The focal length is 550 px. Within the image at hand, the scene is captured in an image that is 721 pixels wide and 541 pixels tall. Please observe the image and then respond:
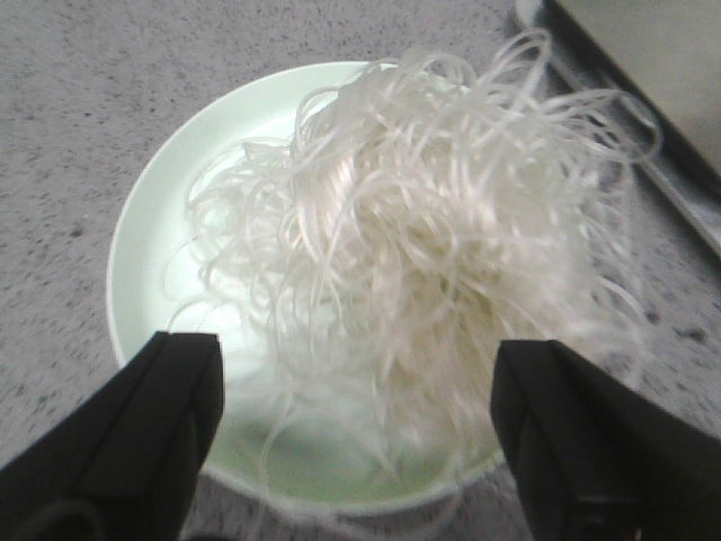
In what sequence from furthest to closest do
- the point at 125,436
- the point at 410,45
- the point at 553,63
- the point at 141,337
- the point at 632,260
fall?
the point at 410,45 → the point at 553,63 → the point at 632,260 → the point at 141,337 → the point at 125,436

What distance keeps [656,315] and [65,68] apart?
0.299 metres

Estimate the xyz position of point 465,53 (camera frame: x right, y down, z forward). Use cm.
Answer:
(5.3, -9.8, 28.3)

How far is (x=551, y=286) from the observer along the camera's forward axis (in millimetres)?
179

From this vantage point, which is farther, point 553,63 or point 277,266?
point 553,63

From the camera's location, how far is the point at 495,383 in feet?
0.359

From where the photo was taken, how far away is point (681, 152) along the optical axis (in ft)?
0.707

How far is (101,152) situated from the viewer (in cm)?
26.0

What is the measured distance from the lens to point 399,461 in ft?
0.586

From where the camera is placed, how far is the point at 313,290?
18.2cm

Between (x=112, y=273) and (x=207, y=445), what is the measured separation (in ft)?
0.432

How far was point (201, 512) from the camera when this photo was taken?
7.50 inches

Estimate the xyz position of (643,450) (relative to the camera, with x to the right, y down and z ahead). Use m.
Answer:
(0.037, 0.027, 0.073)

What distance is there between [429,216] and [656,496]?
0.114m

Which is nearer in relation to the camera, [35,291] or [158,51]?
[35,291]

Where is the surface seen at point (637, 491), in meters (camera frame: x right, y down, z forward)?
(0.035, 0.032, 0.072)

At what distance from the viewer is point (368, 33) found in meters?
0.291

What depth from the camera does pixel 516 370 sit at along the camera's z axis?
0.098 m

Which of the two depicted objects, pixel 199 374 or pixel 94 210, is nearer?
pixel 199 374

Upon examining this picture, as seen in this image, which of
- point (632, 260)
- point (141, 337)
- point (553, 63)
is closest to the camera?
point (141, 337)

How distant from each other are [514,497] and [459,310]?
72 millimetres

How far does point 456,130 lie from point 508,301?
2.39 inches

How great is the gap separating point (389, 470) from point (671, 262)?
0.143 metres
